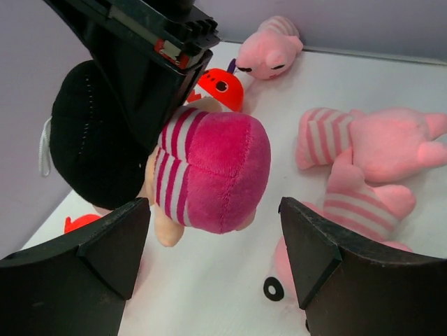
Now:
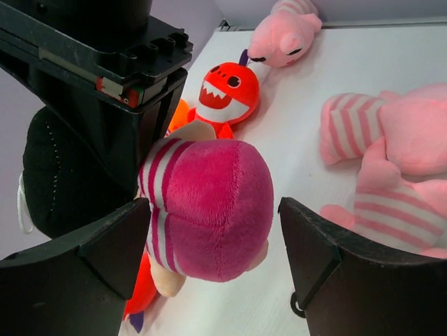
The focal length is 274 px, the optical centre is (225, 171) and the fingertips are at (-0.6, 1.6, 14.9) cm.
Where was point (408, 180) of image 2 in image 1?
[369, 184]
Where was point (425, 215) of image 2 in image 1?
[382, 214]
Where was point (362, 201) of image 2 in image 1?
[331, 200]
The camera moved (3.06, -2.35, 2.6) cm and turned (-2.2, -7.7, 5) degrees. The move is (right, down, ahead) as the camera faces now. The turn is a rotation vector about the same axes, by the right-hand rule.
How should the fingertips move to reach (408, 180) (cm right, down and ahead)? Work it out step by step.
In image 1: (369, 184)
Lens distortion: small
With the camera's turn undone = (369, 184) rotated by (2.2, 7.7, -5) degrees = (420, 159)
Disparity in y = 159 − 180 = -21 px
Pixels from centre = 159 − 171 = -12 px
Depth = (focal length × move down − pixels from centre × move ahead) ÷ disparity = (274 × (-2.35) − (-12) × 2.6) ÷ (-21) = (-643.9 − (-31.2)) ÷ (-21) = -612.7 ÷ (-21) = 29.2 cm
Right of the camera ≈ 19.8 cm
Down from the camera ≈ 0.9 cm
From the fingertips = (right, down, depth) − fingertips = (19.8, 0.9, 29.2) − (-0.6, 1.6, 14.9) = (20.4, -0.7, 14.3) cm
Is that point where the fingertips would close? no
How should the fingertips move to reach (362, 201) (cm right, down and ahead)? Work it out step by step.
In image 1: (331, 200)
Lens distortion: small
With the camera's turn undone = (331, 200) rotated by (2.2, 7.7, -5) degrees = (377, 179)
Disparity in y = 179 − 201 = -22 px
Pixels from centre = 179 − 171 = 8 px
Depth = (focal length × move down − pixels from centre × move ahead) ÷ disparity = (274 × (-2.35) − 8 × 2.6) ÷ (-22) = (-643.9 − 20.8) ÷ (-22) = -664.7 ÷ (-22) = 30.2 cm
Right of the camera = (x − centre x) × depth ÷ focal length = (362 − 225) × 30.2 ÷ 274 = 15.1 cm
Down from the camera = (y − centre y) × depth ÷ focal length = (201 − 171) × 30.2 ÷ 274 = 3.3 cm
From the fingertips = (right, down, depth) − fingertips = (15.1, 3.3, 30.2) − (-0.6, 1.6, 14.9) = (15.7, 1.7, 15.3) cm
Is that point where the fingertips would close? no
